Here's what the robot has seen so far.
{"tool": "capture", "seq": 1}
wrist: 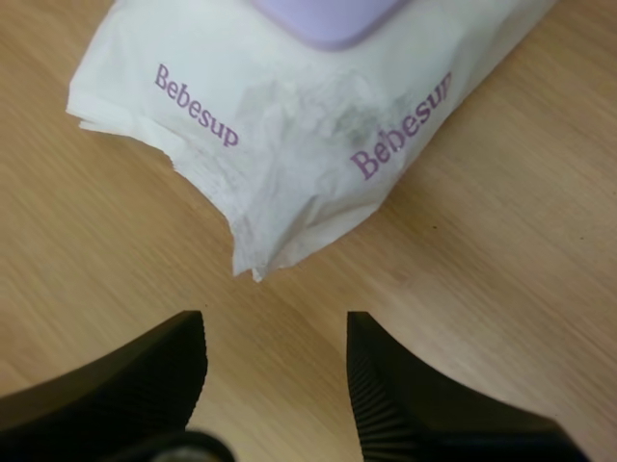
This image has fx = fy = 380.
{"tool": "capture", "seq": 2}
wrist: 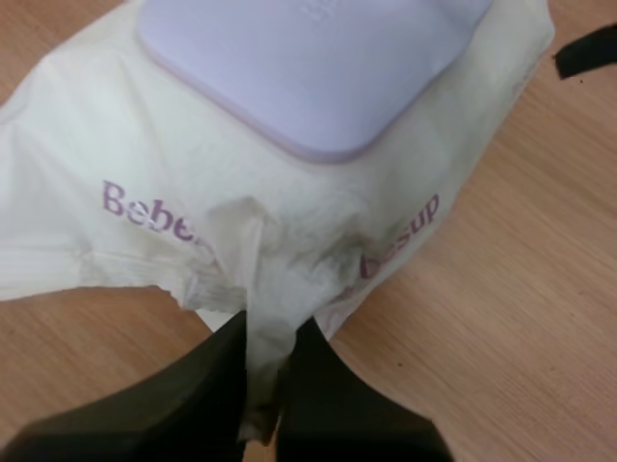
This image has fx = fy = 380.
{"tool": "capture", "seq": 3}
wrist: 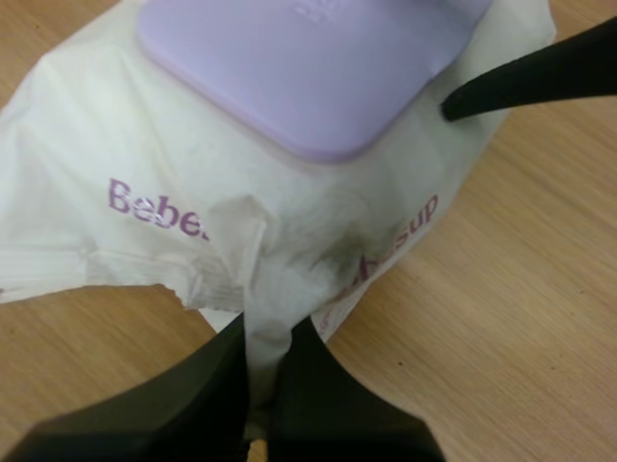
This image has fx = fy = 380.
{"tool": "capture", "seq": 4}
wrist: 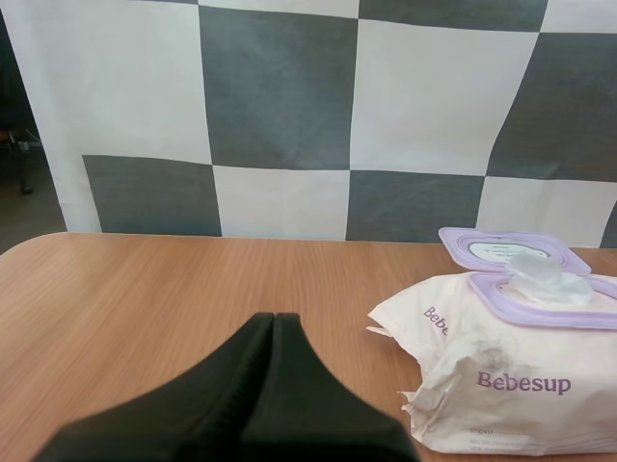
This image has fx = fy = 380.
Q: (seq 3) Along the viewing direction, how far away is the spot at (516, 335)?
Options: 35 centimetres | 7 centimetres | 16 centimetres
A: 16 centimetres
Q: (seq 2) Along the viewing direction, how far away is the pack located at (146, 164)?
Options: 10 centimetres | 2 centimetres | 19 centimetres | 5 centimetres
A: 10 centimetres
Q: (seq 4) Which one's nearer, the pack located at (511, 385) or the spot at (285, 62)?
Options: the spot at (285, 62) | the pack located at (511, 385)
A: the pack located at (511, 385)
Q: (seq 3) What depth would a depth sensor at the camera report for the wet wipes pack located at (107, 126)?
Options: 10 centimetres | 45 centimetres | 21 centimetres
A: 10 centimetres
